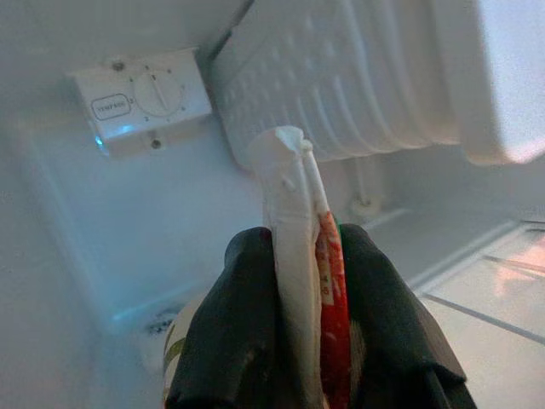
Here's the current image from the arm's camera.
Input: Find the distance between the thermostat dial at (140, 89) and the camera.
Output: Its depth is about 24.3 cm.
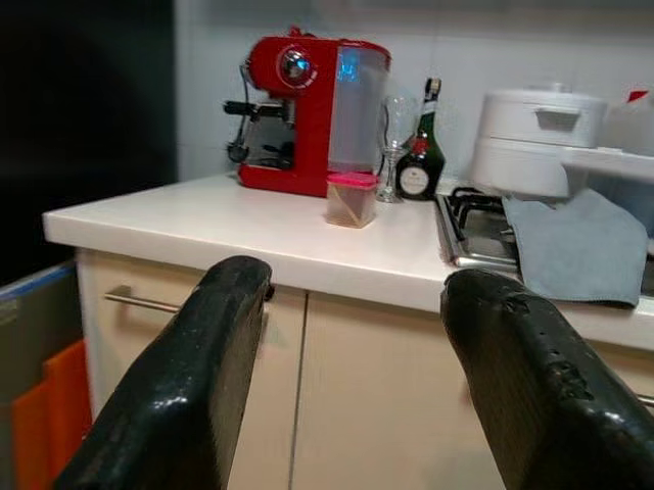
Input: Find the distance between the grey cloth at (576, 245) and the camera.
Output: Its depth is about 41.5 cm.
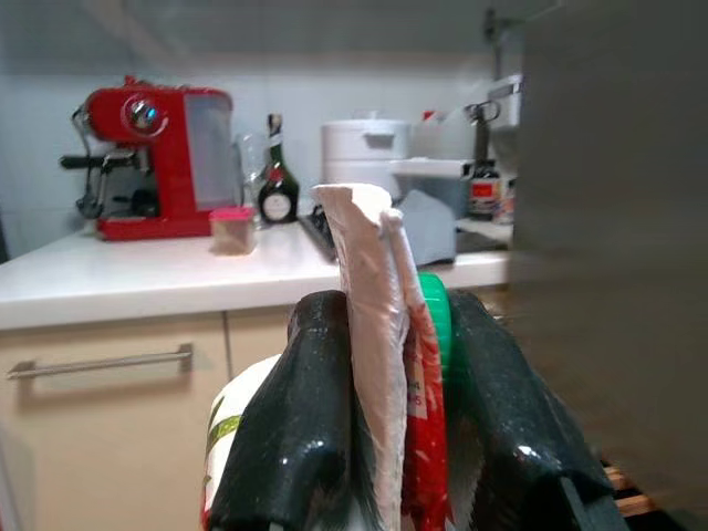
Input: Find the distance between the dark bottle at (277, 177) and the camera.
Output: Its depth is about 98.3 cm.
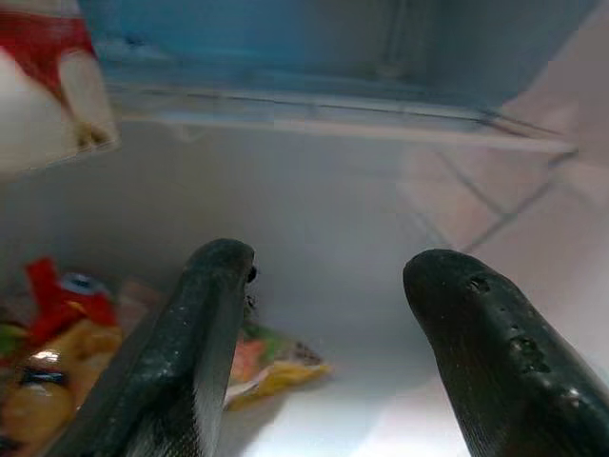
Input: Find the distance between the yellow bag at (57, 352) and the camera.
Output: Its depth is about 21.9 cm.
